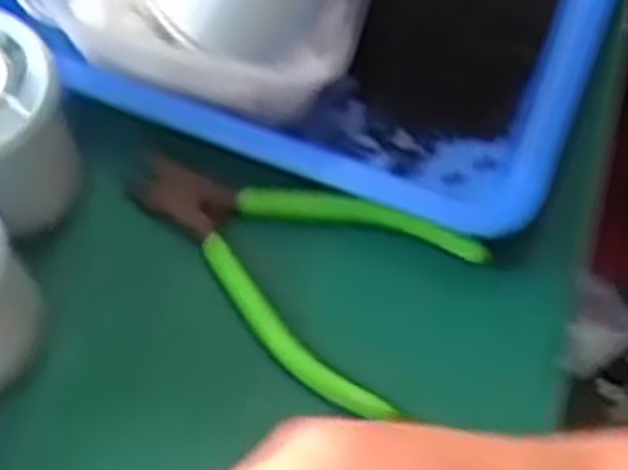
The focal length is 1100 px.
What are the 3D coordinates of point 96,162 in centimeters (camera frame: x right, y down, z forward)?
(-7.7, -2.6, 39.0)

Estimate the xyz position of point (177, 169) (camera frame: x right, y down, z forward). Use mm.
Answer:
(-48, -23, 387)

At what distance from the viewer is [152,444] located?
384 mm

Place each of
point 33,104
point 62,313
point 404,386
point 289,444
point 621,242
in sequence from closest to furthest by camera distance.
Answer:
point 289,444 → point 33,104 → point 62,313 → point 404,386 → point 621,242

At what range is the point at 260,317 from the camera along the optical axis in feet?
1.211

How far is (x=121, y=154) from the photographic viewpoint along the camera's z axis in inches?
15.38

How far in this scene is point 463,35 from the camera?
0.418 metres

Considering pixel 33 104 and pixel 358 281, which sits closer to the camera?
pixel 33 104

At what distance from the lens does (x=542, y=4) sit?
0.429 m

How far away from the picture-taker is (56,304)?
0.380m

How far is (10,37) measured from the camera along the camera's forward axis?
0.351 meters

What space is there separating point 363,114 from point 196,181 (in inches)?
2.73

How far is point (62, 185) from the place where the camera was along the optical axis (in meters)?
0.380

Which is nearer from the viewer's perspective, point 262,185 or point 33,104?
point 33,104

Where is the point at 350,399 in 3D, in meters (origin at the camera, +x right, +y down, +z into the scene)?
(0.012, 0.054, 0.360)

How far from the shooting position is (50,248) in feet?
1.259

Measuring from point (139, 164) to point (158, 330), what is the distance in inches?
2.36

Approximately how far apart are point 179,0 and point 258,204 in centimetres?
7.5

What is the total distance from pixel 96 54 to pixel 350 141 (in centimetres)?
9.6

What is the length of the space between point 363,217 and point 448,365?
7.2 cm

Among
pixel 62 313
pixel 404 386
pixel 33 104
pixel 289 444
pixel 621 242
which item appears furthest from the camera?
pixel 621 242
